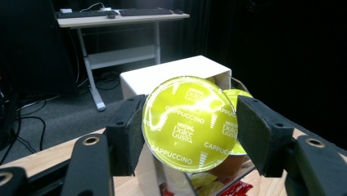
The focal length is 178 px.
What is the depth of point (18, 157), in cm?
113.2
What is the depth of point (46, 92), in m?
1.581
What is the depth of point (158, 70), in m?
0.238
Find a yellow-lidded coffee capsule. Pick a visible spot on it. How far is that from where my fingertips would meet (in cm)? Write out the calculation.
Where the fingertips would meet: at (188, 109), depth ≈ 11.4 cm
Yellow-lidded coffee capsule: at (188, 123), depth ≈ 8.3 cm
Ahead = object depth - fingertip depth = 8.3 - 11.4 = -3.1 cm
Right of the fingertips ≈ -0.3 cm
Down from the fingertips ≈ 0.4 cm
Distance = √(ahead² + right² + down²) = √((-3.1)² + (-0.3)² + 0.4²) = 3.1 cm
